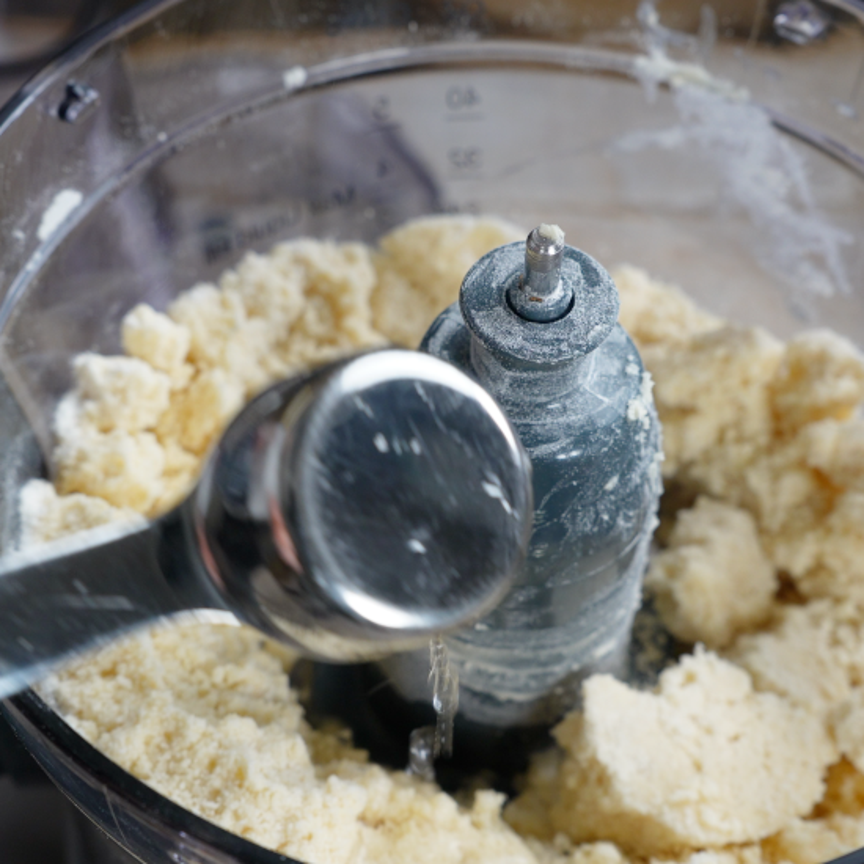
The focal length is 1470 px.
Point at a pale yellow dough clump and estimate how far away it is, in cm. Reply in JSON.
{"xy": [687, 762], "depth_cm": 27.9}
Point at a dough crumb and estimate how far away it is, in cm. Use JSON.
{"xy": [712, 575], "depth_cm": 31.0}
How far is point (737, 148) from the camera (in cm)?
35.3
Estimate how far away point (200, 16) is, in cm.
32.1
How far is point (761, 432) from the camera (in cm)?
32.8
